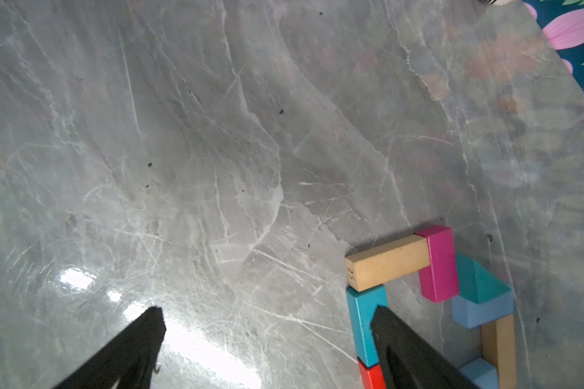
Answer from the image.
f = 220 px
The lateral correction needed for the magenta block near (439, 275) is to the right.
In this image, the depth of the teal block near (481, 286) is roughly 19.5 centimeters.
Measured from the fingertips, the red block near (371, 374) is 16.1 centimeters away.
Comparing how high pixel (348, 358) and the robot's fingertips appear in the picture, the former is lower.
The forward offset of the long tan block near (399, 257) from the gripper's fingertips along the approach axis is 8.5 centimeters.
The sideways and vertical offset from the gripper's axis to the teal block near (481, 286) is 18.3 centimeters right and 7.0 centimeters down.
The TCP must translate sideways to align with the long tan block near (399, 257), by 10.9 centimeters right.
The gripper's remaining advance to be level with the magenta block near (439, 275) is 8.5 centimeters.
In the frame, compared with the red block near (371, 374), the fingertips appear higher.
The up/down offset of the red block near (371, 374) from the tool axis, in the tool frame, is 13.1 centimeters down.
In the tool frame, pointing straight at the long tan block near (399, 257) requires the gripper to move down.
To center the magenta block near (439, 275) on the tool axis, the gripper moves 15.1 centimeters right and 6.7 centimeters down.
